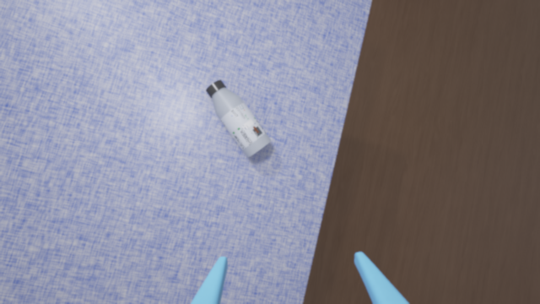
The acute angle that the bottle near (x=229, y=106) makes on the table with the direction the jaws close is 55 deg.
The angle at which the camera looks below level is 78 deg.
